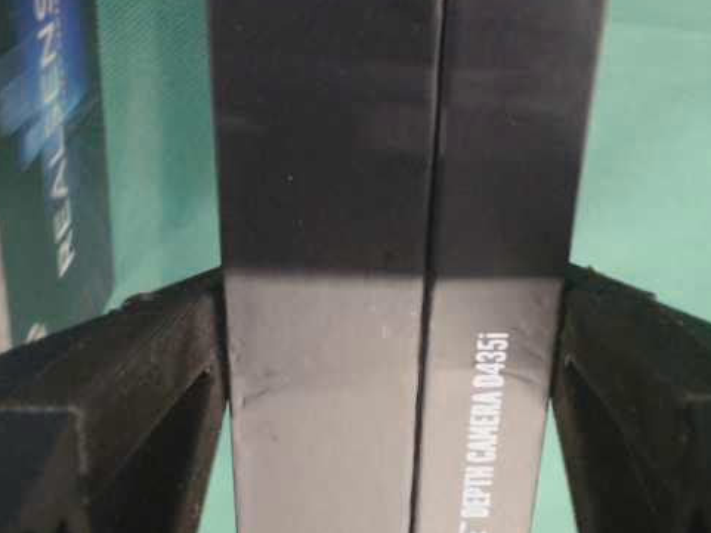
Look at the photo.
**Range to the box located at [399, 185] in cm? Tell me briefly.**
Measured from the camera, the box located at [399, 185] is 12.5 cm away.

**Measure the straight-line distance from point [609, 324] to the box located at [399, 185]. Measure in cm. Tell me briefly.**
The straight-line distance between point [609, 324] and the box located at [399, 185] is 3.2 cm.

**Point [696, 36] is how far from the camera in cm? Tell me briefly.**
The depth of point [696, 36] is 26.9 cm.

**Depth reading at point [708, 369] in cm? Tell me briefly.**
Point [708, 369] appears at a camera distance of 10.2 cm.

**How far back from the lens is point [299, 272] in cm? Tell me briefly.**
From where the picture was taken, point [299, 272] is about 13.2 cm away.

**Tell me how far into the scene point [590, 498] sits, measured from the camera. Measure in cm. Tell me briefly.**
Point [590, 498] lies at roughly 13.2 cm from the camera.

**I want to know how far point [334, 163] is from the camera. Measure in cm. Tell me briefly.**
From where the picture was taken, point [334, 163] is about 12.4 cm away.

